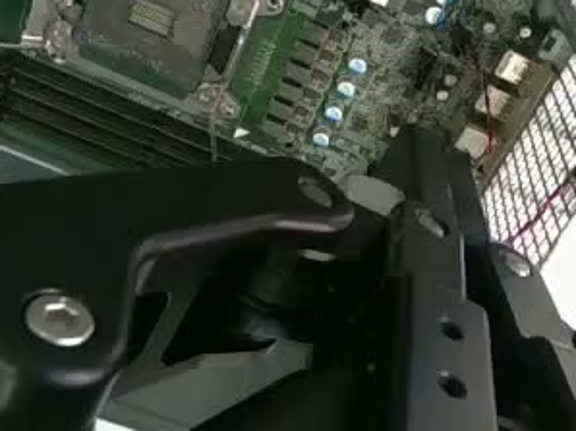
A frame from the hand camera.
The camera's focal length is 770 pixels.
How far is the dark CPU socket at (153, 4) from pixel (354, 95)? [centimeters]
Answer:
9.9 cm
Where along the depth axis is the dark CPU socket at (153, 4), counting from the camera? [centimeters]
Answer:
34.7 cm
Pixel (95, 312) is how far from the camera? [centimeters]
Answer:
7.6 cm
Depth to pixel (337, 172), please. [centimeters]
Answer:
38.4 cm
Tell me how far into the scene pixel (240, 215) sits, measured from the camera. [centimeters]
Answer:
10.0 cm
